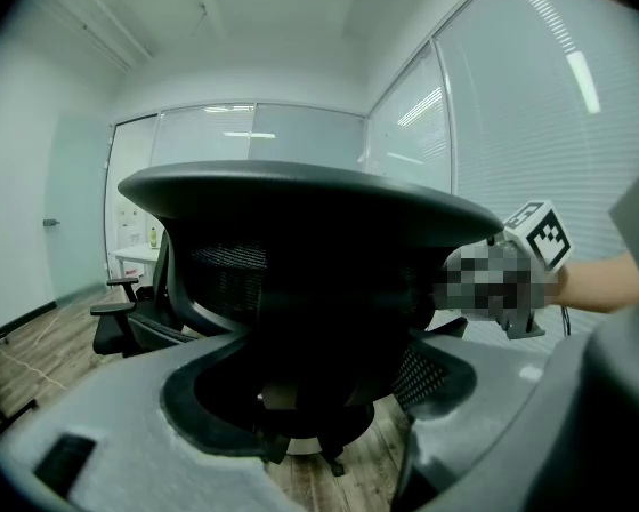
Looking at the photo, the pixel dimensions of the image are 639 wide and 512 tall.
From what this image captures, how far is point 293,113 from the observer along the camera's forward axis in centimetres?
154.2

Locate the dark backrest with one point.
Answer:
[302,242]

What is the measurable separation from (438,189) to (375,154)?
36.78 inches

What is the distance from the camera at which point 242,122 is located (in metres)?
1.486

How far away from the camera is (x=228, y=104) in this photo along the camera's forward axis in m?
1.406

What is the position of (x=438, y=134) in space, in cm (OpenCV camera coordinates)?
(67.1, -68.1, 71.6)

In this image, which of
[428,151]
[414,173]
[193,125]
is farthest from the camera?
[193,125]

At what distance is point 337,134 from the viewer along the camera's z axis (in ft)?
5.416

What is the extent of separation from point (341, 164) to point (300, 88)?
1045mm

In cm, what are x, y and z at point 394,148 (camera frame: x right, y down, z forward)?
(59.7, -86.2, 116.2)

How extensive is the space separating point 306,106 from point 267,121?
1.533 ft

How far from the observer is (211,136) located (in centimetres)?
147.1

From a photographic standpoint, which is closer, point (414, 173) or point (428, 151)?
point (428, 151)

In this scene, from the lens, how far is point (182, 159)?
146.9 cm

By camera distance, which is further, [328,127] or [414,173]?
[328,127]

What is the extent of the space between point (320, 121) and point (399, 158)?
108.2cm

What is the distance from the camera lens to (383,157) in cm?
133.1

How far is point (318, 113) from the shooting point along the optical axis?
157.4cm
